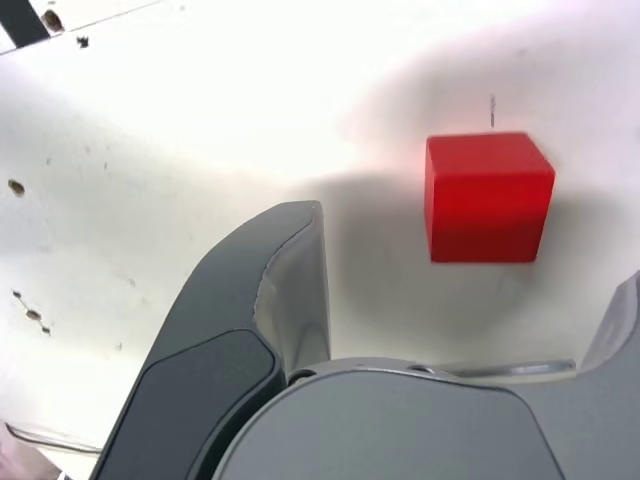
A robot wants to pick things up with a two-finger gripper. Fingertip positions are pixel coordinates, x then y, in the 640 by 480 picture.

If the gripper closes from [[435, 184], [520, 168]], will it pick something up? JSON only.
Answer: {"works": false, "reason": "too_narrow"}

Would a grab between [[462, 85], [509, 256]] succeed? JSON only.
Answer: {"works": true}

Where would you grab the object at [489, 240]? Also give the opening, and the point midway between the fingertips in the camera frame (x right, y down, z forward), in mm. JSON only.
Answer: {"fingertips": [[404, 188], [555, 163]], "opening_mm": 58, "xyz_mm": [65, -26, 158]}

